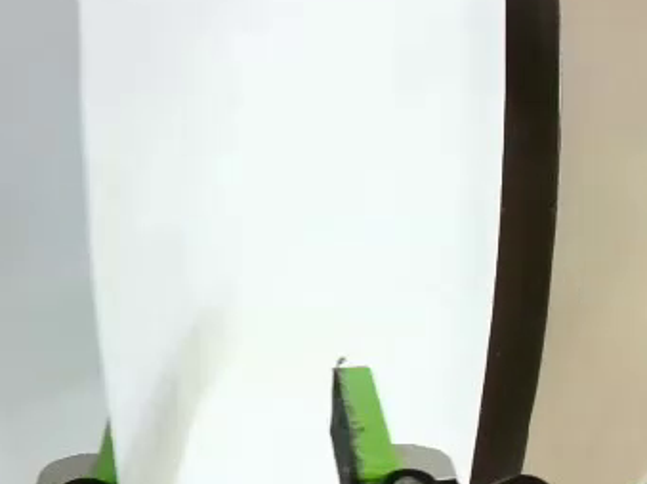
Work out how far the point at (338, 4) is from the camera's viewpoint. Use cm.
About 21.2 centimetres
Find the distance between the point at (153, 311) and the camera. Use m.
About 0.183 metres
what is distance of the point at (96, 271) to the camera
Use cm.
About 16.9 centimetres
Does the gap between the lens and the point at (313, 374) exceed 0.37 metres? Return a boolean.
False
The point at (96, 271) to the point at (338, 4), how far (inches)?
About 4.5 inches
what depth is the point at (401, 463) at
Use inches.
About 4.5 inches
